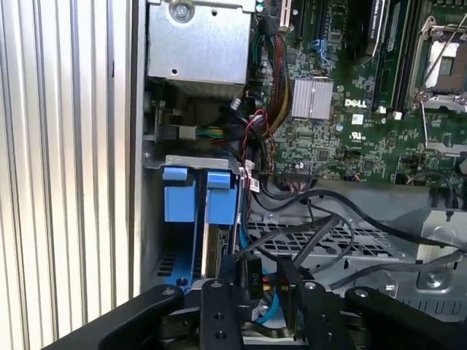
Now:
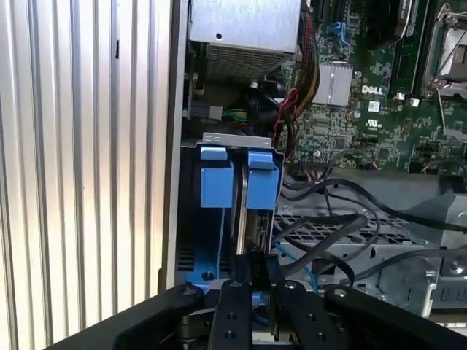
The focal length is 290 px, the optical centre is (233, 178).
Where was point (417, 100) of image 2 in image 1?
[399, 114]
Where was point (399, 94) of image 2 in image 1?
[381, 108]
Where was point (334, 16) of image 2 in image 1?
[315, 33]
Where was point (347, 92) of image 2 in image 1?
[328, 106]
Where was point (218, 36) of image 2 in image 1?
[174, 71]
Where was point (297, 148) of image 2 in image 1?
[279, 160]
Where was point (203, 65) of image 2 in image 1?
[173, 90]
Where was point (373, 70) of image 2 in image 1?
[356, 84]
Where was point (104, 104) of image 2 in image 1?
[101, 120]
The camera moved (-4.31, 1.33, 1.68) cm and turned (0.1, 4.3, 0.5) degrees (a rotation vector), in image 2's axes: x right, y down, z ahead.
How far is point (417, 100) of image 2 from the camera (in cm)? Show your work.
In image 1: (399, 114)
Lens distortion: small
Without the rotation = (399, 114) rotated by (-0.1, -4.3, -0.5) degrees = (371, 116)
Shift in x = 371 - 417 = -46 px
Pixels from centre = 371 - 233 = 138 px
Depth = (focal length · move right - pixels from centre · move ahead) / shift = (290 · (-4.31) - 138 · 1.68) / (-46) = (-1249.9 - 231.84) / (-46) = -1481.74 / (-46) = 32.2 cm
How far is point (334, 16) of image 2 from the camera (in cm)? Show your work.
In image 1: (315, 33)
Lens distortion: small
Without the rotation = (315, 33) rotated by (-0.1, -4.3, -0.5) degrees = (291, 36)
Shift in x = 291 - 334 = -43 px
Pixels from centre = 291 - 233 = 58 px
Depth = (focal length · move right - pixels from centre · move ahead) / shift = (290 · (-4.31) - 58 · 1.68) / (-43) = (-1249.9 - 97.44) / (-43) = -1347.34 / (-43) = 31.3 cm
